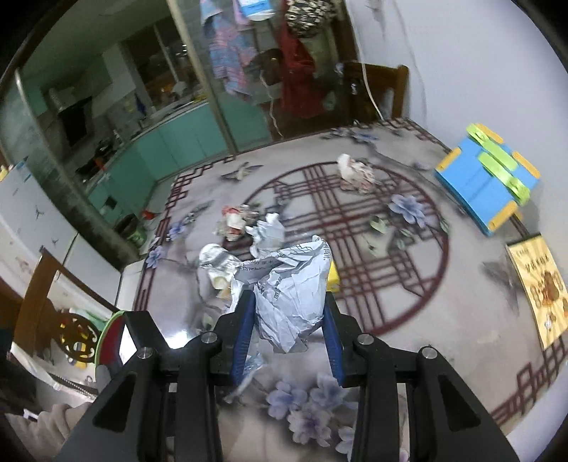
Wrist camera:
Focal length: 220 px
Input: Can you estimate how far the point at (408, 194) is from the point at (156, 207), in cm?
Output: 251.3 centimeters
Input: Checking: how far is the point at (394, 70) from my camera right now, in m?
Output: 0.530 meters
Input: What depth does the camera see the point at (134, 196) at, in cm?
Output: 207.5 centimeters
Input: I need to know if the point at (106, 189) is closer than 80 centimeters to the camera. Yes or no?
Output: no
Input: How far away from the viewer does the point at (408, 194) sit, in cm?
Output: 40.1 centimeters
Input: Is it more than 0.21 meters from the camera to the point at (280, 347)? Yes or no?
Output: no
